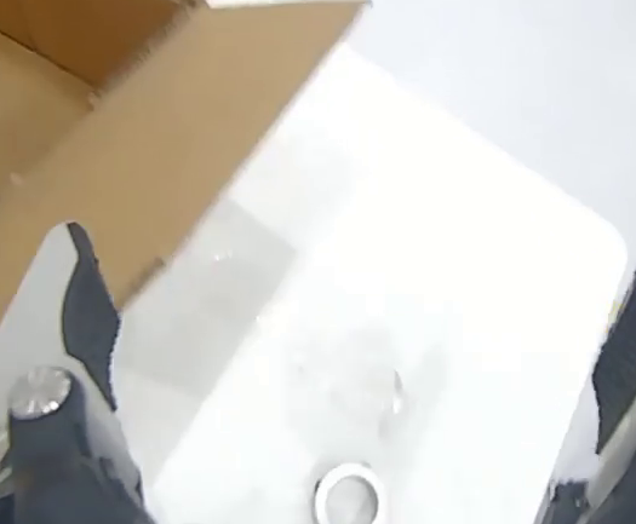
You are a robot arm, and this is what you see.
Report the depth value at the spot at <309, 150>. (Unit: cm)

Looks like 49.2cm.

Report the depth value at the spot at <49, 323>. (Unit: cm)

Looks like 10.0cm.

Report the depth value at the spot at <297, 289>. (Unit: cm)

Looks like 44.9cm.

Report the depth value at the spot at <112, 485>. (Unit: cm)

Looks like 7.9cm.

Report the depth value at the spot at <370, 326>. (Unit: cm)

Looks like 44.7cm.

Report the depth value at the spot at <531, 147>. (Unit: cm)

Looks like 135.2cm.

